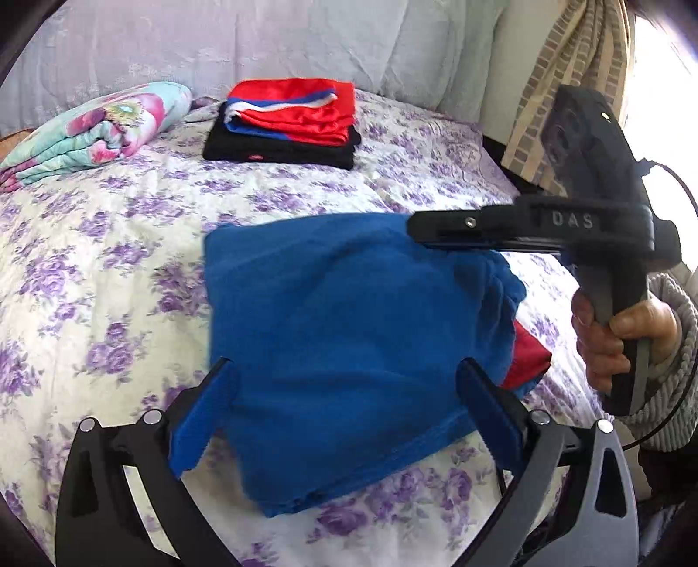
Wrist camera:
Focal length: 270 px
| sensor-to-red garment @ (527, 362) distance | 0.151 metres. |
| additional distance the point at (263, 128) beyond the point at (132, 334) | 0.261 metres. |
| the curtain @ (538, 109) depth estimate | 0.514 metres. |
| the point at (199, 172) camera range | 0.326 metres. |
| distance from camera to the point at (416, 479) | 0.102 metres. |
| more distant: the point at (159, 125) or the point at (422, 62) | The point at (422, 62). |
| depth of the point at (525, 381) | 0.149 metres. |
